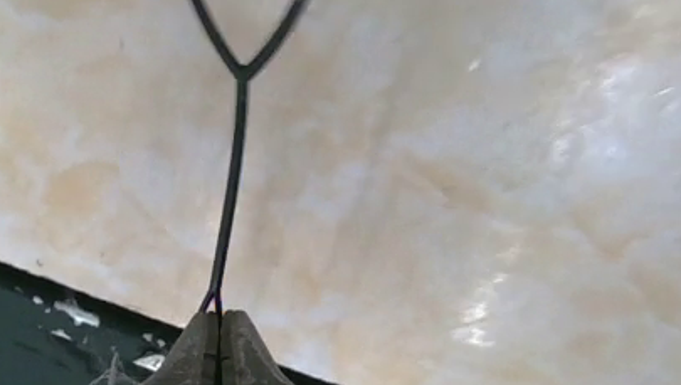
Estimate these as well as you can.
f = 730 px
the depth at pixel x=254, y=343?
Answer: approx. 0.121 m
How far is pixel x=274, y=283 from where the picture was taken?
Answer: approx. 0.197 m
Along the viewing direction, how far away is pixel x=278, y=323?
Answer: approx. 0.201 m
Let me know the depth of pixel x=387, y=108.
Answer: approx. 0.181 m
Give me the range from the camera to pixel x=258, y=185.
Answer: approx. 0.188 m
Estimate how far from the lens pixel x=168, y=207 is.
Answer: approx. 0.191 m
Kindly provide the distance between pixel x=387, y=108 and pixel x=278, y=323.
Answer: approx. 0.066 m
